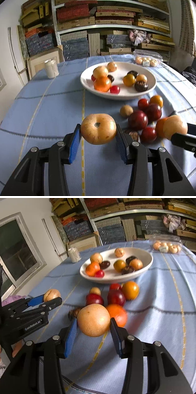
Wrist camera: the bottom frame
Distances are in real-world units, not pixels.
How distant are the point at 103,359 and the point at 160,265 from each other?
0.315m

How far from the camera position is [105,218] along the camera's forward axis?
993 mm

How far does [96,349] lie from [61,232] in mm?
1880

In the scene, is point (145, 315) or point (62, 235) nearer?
point (145, 315)

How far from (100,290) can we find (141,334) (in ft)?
0.518

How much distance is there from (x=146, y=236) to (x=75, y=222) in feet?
3.934

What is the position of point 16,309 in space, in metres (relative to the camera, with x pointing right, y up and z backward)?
(-0.165, -0.027, -0.132)

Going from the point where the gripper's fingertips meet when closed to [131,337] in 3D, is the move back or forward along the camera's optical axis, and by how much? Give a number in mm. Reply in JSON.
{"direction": "back", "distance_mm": 53}

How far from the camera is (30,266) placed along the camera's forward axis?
113.3 centimetres

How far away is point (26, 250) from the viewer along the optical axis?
0.994m

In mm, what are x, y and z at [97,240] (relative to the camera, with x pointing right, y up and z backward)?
(6, 836, -1208)

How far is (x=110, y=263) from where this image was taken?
308mm

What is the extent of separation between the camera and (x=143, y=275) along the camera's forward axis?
0.793 feet

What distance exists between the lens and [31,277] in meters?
1.055

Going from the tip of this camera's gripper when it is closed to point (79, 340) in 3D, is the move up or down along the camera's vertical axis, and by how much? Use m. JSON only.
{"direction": "down", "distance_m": 0.048}

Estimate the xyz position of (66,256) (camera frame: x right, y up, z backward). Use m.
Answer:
(-0.593, 0.742, -1.564)

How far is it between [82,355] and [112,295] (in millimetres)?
125

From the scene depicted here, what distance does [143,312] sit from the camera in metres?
0.158

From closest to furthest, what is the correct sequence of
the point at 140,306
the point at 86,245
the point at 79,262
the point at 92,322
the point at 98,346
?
the point at 92,322, the point at 98,346, the point at 140,306, the point at 79,262, the point at 86,245

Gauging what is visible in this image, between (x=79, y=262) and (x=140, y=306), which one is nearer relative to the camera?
(x=140, y=306)

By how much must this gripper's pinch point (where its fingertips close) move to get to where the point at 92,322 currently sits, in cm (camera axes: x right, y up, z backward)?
(-0.1, 0.8, 2.5)

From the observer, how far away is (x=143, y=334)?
0.127 metres

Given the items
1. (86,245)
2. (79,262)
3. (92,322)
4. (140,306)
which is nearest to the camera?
(92,322)

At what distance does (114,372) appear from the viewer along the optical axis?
98 millimetres

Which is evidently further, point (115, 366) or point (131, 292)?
point (131, 292)

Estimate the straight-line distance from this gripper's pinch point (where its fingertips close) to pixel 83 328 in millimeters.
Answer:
25

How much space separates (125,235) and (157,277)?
1238mm
